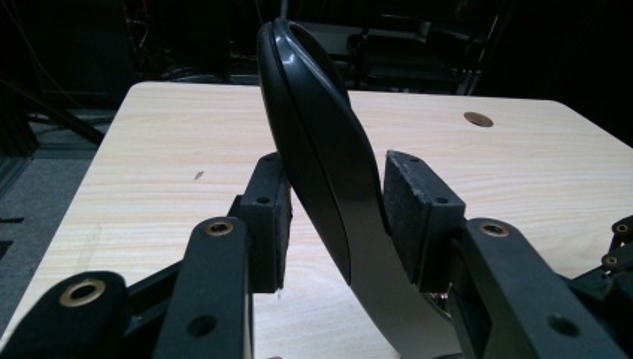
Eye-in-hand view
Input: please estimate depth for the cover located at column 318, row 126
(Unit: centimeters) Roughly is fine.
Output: I'd say 8 cm.
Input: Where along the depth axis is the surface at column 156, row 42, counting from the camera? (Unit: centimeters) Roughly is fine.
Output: The surface at column 156, row 42 sits about 181 cm away.
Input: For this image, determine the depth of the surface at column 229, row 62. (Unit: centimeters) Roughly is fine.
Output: Its depth is about 157 cm.
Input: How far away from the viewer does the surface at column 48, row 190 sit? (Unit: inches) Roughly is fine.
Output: 46 in from the camera.
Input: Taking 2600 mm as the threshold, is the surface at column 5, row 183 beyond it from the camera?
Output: No
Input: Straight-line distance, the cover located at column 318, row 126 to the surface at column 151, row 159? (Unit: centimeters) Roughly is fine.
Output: roughly 33 cm
